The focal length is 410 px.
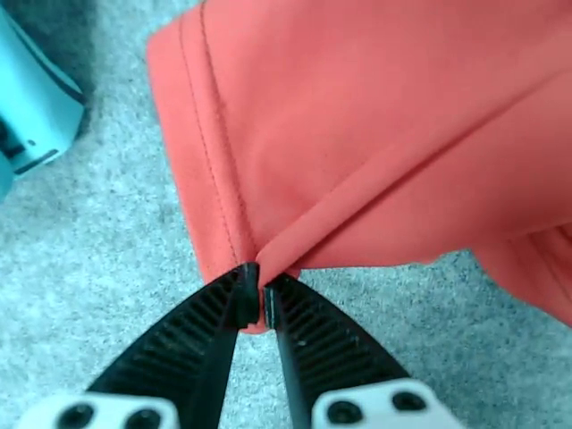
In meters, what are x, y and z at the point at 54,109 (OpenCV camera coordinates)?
(-0.065, -0.029, 0.120)

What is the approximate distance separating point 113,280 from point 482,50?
142 millimetres

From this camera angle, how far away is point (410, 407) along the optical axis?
7.7 centimetres

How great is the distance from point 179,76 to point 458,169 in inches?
3.44

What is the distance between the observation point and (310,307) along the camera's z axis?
0.349ft

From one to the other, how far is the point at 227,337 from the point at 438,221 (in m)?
0.071

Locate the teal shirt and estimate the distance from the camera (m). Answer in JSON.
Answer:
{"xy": [36, 98], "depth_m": 0.116}

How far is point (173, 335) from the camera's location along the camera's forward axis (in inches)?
3.78

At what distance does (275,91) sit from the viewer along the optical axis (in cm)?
12.2

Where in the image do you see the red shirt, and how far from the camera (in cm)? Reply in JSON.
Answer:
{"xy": [375, 134], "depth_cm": 12.2}

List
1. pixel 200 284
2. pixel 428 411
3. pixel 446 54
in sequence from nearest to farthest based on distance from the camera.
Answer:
pixel 428 411
pixel 446 54
pixel 200 284

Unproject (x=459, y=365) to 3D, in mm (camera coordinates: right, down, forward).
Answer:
(72, 61, 159)

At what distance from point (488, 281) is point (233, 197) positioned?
3.85 inches

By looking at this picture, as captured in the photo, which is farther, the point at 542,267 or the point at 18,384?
the point at 18,384

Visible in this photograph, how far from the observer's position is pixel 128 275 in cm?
15.1

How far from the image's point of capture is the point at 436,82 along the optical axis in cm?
11.6

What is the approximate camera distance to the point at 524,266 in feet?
0.438

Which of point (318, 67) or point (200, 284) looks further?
point (200, 284)

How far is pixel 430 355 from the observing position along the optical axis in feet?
0.520
